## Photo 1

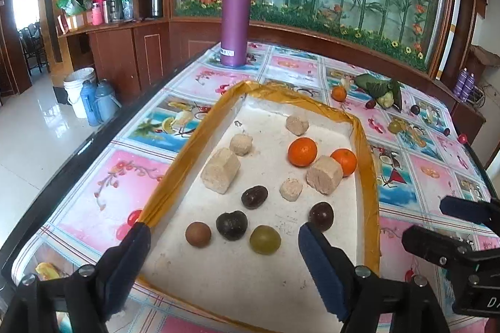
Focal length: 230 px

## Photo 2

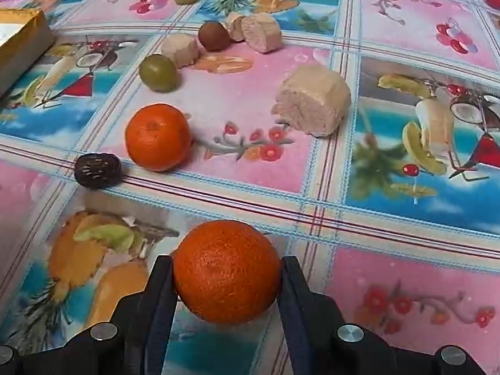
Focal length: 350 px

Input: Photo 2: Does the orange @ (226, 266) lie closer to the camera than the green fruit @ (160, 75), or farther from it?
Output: closer
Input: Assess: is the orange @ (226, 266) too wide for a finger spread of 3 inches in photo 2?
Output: no
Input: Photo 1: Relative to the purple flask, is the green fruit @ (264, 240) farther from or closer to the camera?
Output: closer
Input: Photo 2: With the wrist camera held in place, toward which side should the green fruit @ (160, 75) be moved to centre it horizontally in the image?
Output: right
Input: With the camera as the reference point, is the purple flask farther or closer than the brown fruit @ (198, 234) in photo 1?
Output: farther
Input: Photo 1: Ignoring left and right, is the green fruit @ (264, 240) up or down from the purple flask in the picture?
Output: down
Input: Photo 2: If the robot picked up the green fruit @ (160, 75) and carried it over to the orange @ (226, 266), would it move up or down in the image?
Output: down
